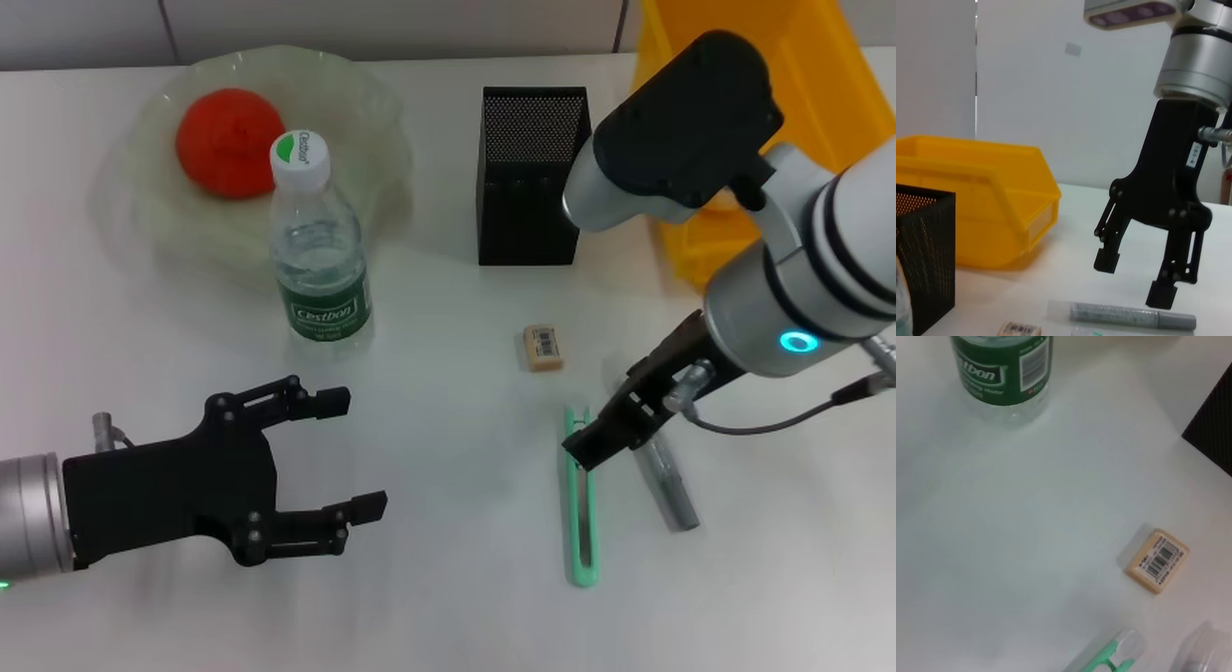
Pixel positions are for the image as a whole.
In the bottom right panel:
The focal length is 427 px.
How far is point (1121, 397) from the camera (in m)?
0.295
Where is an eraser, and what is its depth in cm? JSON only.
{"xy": [1158, 560], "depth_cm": 24.7}
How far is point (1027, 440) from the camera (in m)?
0.287
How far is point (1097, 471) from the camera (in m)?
0.277
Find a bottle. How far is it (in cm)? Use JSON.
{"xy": [1000, 371], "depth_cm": 23.3}
